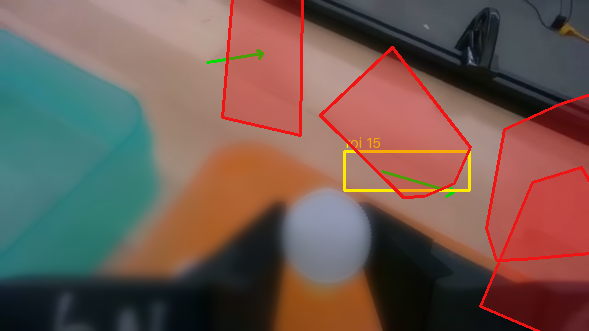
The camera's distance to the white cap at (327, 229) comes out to 8 cm.
